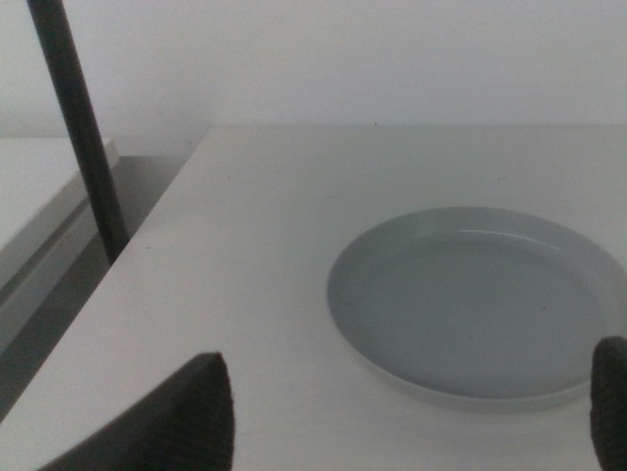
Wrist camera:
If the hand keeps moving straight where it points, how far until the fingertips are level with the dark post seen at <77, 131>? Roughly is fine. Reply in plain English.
For the fingertips to be even with the dark post seen at <77, 131>, the arm must advance 29cm.

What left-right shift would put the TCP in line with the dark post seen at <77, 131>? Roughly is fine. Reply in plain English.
Lining my fingers up with the dark post seen at <77, 131> takes a sideways move of 21cm to the left.

